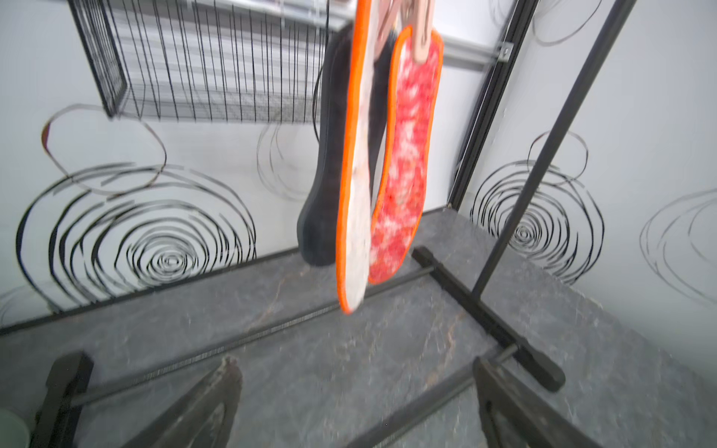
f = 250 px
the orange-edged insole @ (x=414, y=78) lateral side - right
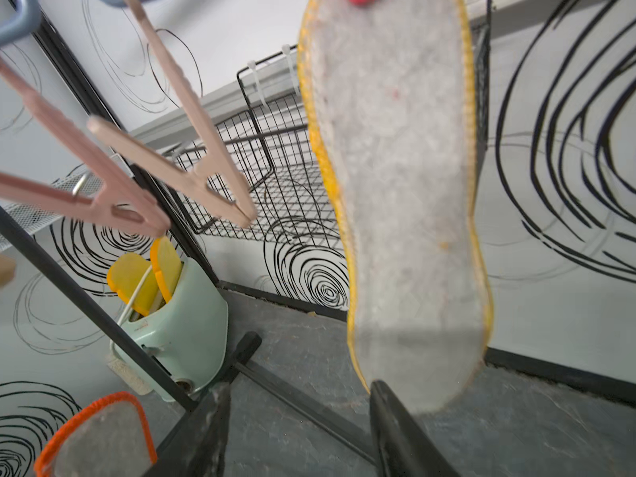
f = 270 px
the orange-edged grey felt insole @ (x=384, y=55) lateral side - right
